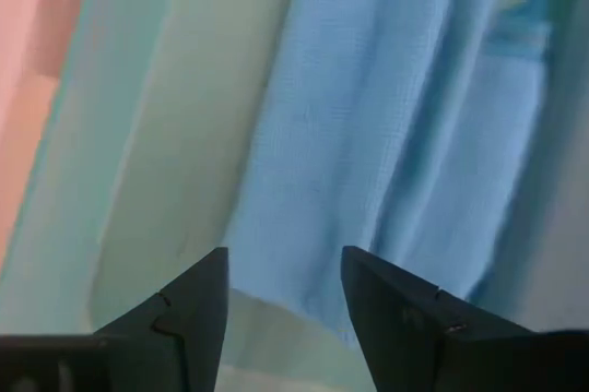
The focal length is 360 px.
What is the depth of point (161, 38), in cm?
15.6
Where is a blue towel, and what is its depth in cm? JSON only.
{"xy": [392, 127], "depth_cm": 12.5}
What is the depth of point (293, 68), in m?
0.136
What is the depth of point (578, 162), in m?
0.150
